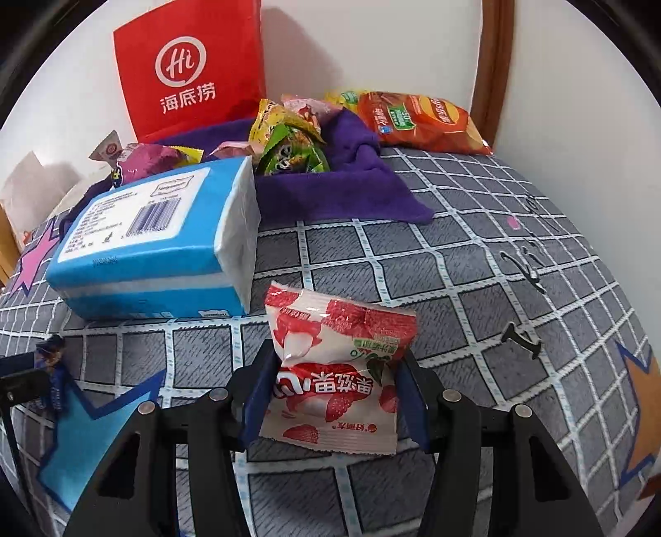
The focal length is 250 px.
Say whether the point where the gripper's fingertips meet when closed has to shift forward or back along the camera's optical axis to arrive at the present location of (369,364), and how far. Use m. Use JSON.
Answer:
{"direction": "back", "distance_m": 0.035}

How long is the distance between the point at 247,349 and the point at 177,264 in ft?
0.180

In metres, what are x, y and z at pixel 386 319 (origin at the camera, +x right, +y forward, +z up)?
(0.020, 0.097, -0.015)

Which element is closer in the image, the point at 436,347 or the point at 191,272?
the point at 191,272

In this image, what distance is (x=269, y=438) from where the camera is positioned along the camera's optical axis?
0.301 ft

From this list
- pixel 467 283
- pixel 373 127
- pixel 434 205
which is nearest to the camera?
pixel 467 283

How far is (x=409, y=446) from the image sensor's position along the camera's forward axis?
8.9 centimetres

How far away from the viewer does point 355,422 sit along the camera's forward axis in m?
0.091

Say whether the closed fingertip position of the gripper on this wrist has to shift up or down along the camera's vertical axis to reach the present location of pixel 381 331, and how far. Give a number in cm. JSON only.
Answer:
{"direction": "up", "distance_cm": 1.8}

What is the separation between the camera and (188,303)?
0.120m

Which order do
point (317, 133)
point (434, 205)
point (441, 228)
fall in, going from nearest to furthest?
point (441, 228) → point (434, 205) → point (317, 133)

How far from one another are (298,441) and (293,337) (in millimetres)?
46

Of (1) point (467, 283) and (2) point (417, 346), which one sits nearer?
(2) point (417, 346)

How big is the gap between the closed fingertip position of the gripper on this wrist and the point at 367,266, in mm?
58

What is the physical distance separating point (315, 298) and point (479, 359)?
0.094 m

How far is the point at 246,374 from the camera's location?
84 millimetres

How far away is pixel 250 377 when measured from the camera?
0.082m

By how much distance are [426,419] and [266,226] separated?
0.166m

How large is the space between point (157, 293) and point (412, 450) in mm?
145

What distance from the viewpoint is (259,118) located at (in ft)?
0.768

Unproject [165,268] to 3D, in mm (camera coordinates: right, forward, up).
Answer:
(-79, 98, 6)

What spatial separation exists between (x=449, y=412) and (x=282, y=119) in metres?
0.248

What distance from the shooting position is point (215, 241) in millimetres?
96

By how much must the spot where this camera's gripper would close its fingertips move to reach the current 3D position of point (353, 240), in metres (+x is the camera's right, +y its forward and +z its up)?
(0.011, 0.047, 0.065)

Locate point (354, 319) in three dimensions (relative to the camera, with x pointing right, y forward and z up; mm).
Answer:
(7, 94, -14)

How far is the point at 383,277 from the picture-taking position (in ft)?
0.503

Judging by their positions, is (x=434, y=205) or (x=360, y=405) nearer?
(x=360, y=405)
